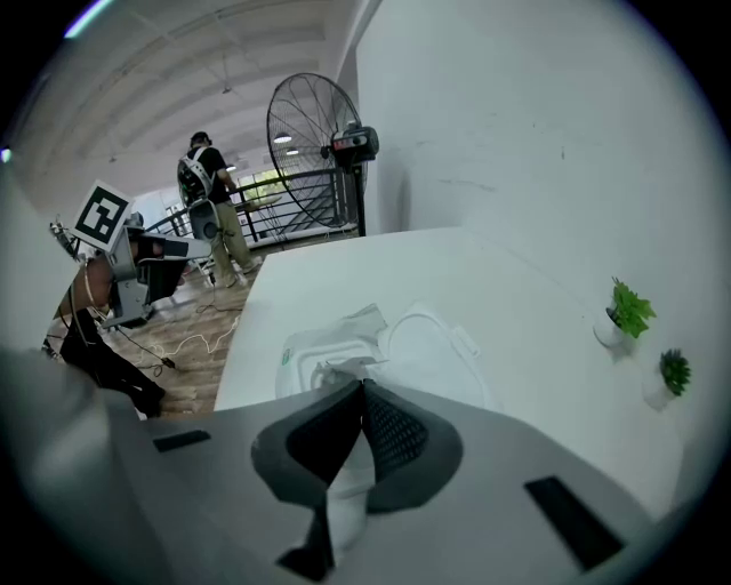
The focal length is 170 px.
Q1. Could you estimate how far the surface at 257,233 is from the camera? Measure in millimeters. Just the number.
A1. 2456

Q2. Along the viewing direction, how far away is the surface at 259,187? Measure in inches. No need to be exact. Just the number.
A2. 82

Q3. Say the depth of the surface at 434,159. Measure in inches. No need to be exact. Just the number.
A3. 20

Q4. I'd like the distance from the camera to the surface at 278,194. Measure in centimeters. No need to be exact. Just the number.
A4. 226

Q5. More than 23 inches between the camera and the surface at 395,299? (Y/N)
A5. N.

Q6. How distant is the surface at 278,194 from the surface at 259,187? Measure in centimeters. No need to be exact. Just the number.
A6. 29

